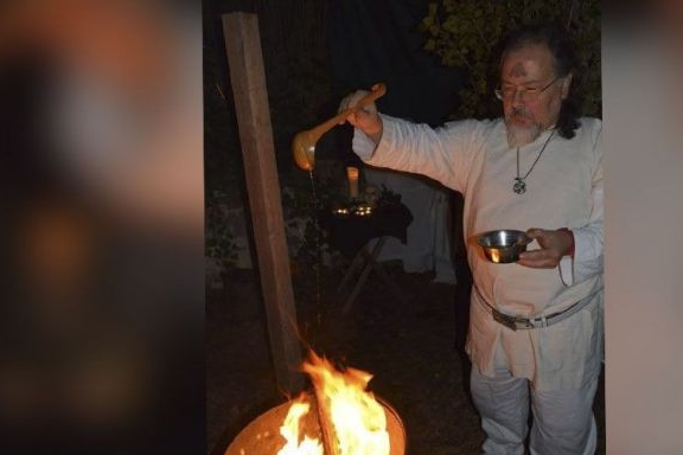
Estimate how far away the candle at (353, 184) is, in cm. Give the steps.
Endpoints: (352, 166), (352, 199)
True span ≈ 33.9 cm
Apparent span = 199 − 166 = 33 px
Focal length ≈ 650 px
Distance = focal length × true span / apparent span = 650 × 33.9 / 33 = 667.7 cm
